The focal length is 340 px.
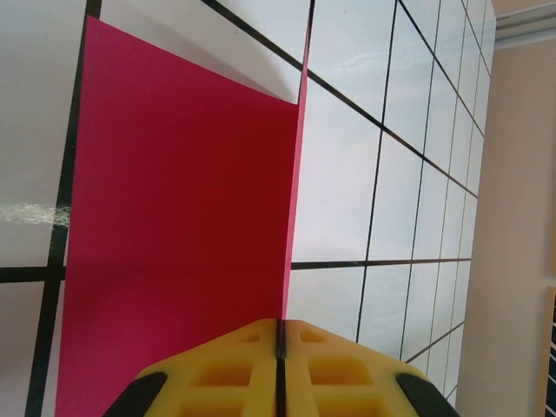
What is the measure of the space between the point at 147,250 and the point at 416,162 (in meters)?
0.27

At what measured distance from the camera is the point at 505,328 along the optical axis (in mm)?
558

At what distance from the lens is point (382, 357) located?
0.230ft

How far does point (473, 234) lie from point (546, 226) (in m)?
0.12

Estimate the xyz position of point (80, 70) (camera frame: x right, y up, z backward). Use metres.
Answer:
(-0.055, 0.039, -0.095)

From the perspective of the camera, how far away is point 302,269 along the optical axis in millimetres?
187

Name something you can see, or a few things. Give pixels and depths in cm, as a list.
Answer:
- paper [175, 218]: 12.2 cm

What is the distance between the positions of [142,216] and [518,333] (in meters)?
0.65

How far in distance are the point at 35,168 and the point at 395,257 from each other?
265mm

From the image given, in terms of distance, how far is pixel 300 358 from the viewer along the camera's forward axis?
0.07m

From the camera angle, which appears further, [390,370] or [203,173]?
[203,173]

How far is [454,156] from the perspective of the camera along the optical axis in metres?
0.42

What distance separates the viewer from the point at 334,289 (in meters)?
0.22

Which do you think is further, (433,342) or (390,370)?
(433,342)

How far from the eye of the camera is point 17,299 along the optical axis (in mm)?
88

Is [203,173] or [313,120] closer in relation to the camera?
[203,173]

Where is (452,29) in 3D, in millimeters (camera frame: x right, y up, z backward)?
(192, 197, -371)

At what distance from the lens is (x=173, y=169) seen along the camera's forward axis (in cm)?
12.1
